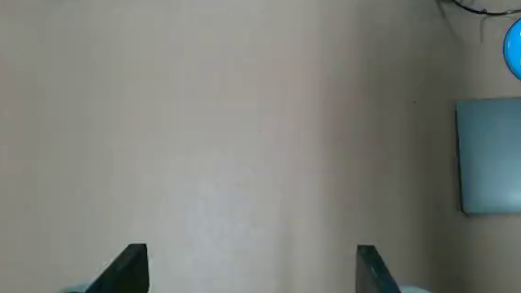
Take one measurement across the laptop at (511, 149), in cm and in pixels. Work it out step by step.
True span: about 21.1 cm
Opposite edges: (509, 99), (515, 211)
Span in the image = sqrt((515 - 509)^2 + (211 - 99)^2) = 112 px
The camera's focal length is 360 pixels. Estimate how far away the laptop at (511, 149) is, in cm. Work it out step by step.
Distance = focal length * true span / span in the image = 360 * 21.1 / 112 = 67.8 cm
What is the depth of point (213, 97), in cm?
67.9
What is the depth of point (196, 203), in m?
0.67
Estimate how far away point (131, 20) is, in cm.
68.8
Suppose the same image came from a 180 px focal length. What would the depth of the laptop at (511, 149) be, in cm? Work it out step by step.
Distance = focal length * true span / span in the image = 180 * 21.1 / 112 = 33.9 cm
